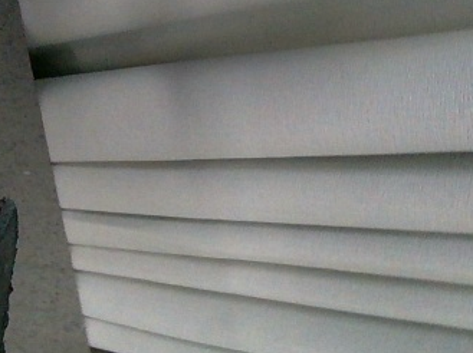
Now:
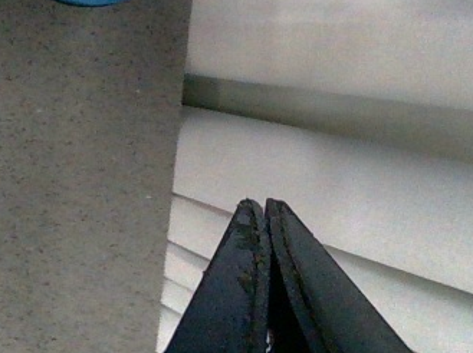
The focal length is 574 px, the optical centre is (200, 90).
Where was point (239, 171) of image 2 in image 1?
[102, 120]
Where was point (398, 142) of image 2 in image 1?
[233, 49]
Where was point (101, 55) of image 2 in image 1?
out of view
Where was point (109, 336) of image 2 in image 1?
[29, 314]
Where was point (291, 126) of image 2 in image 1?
[139, 65]
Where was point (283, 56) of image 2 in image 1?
[110, 0]
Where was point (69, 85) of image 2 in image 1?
out of view
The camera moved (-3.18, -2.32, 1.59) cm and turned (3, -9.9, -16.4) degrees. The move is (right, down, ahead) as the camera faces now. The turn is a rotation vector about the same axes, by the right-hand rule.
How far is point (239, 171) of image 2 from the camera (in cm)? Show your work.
Same point in image 1: (102, 120)
Lens distortion: small
Without the rotation = (102, 120) rotated by (-3, 9.9, 16.4) degrees = (192, 135)
Parallax in x = 192 - 239 = -47 px
Pixels from centre = 192 - 200 = -8 px
Depth = (focal length * move right - pixels from centre * move ahead) / parallax = (574 * (-3.18) - (-8) * 1.59) / (-47) = (-1825.32 - (-12.72)) / (-47) = -1812.6 / (-47) = 38.6 cm
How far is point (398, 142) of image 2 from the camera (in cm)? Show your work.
Same point in image 1: (233, 49)
Lens distortion: small
Without the rotation = (233, 49) rotated by (-3, 9.9, 16.4) degrees = (339, 104)
Parallax in x = 339 - 398 = -59 px
Pixels from centre = 339 - 200 = 139 px
Depth = (focal length * move right - pixels from centre * move ahead) / parallax = (574 * (-3.18) - 139 * 1.59) / (-59) = (-1825.32 - 221.01) / (-59) = -2046.33 / (-59) = 34.7 cm
